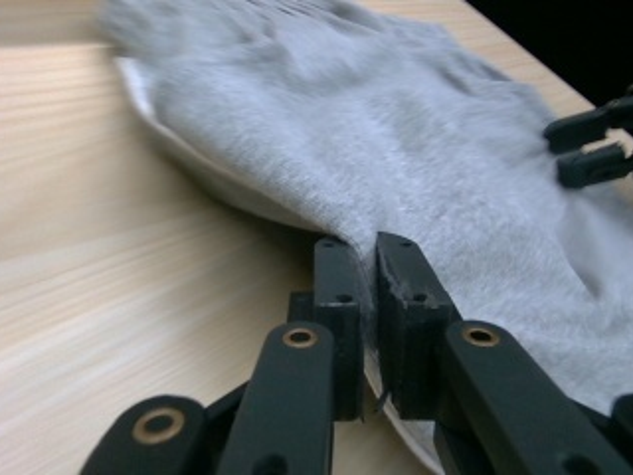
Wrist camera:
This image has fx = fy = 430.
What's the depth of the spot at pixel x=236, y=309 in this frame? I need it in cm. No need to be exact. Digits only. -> 15
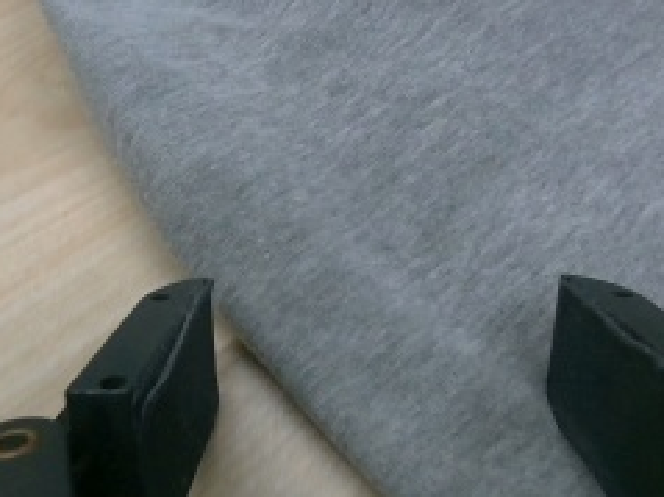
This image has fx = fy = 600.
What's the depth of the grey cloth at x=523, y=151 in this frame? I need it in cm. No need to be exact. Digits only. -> 11
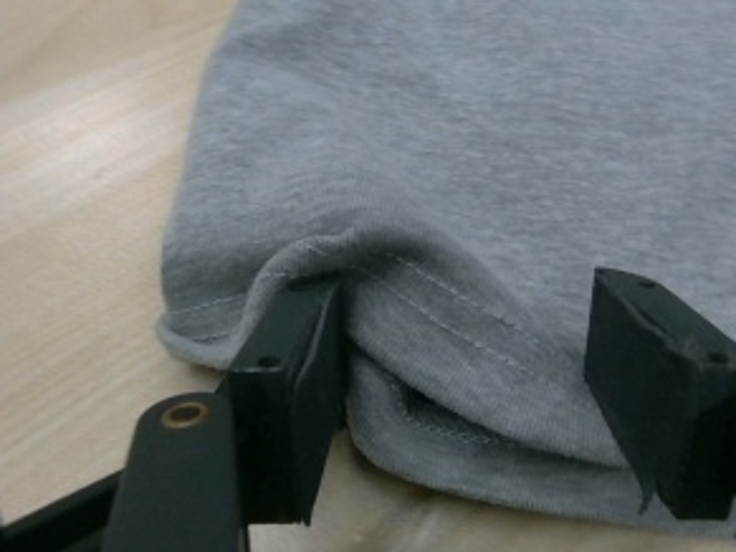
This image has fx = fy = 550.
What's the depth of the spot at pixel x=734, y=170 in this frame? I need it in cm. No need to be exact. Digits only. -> 12
